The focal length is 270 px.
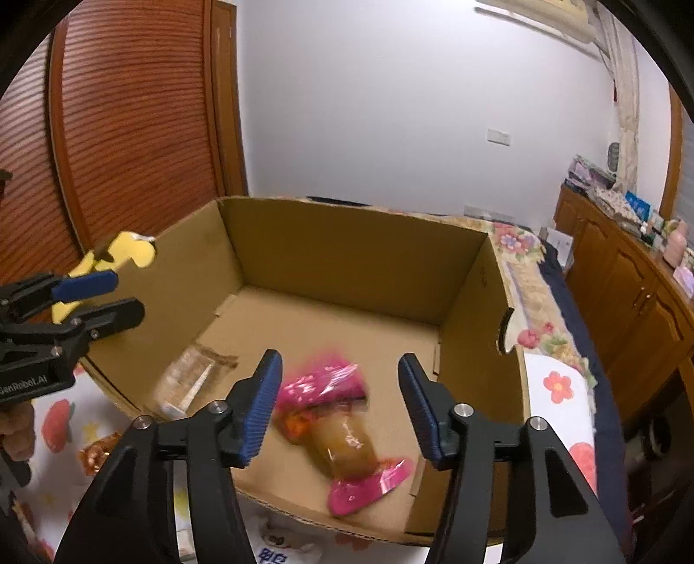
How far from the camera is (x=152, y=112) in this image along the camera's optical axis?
594 mm

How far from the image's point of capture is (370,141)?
5.473 feet

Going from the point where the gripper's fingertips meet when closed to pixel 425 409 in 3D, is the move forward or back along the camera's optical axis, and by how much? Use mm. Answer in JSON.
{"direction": "back", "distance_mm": 57}

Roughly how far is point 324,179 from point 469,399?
201.1cm

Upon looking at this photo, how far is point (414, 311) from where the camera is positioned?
0.945ft

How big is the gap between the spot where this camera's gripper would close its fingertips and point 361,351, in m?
0.14

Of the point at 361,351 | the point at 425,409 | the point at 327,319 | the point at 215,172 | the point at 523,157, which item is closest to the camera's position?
the point at 425,409

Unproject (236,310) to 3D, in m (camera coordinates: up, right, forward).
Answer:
(-0.029, -0.128, 0.312)

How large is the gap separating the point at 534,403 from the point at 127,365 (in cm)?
39.7

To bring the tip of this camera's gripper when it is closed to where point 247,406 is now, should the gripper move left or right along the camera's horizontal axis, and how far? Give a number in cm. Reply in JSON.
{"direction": "left", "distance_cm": 3.2}

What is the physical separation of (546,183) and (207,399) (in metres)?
2.21

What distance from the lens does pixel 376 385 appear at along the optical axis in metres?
0.23

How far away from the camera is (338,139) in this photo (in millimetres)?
1708

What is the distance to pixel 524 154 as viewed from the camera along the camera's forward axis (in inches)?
53.72

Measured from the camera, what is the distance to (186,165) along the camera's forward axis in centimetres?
84.2

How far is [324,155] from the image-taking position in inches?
71.53

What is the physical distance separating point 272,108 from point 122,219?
1553mm

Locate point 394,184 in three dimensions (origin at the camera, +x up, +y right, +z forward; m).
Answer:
(0.747, 0.397, 1.820)

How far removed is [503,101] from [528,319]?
1525 mm

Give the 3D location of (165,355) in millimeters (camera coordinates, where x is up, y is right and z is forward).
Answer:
(-71, -181, 230)

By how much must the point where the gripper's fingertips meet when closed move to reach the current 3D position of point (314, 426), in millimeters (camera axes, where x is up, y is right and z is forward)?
(-63, -19, 43)

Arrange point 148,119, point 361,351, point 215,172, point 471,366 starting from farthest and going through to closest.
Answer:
point 215,172, point 148,119, point 361,351, point 471,366

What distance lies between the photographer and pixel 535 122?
3.905ft

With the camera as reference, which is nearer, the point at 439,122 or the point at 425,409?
the point at 425,409

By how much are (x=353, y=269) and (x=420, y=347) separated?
11.0 cm

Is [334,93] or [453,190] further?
[453,190]
